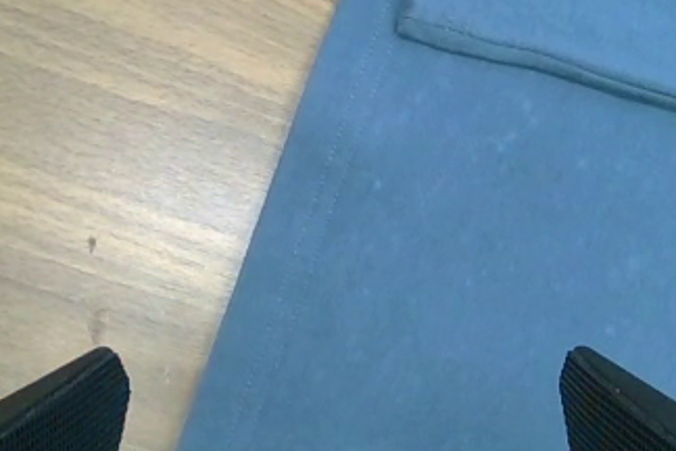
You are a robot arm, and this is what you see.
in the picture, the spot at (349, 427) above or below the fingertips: Below.
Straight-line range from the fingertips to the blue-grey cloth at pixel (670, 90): 18.8 cm.
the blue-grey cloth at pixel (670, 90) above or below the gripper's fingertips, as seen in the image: Above.
